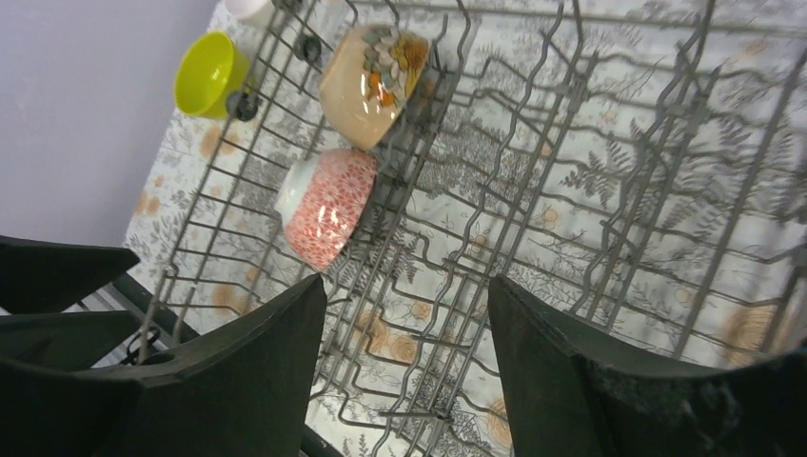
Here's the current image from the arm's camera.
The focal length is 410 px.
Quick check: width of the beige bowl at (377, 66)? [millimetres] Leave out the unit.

69

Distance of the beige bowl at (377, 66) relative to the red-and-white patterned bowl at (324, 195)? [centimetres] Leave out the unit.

10.9

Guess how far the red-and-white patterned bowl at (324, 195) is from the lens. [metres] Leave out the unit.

0.322

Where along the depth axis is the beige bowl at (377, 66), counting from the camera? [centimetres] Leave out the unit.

31.9

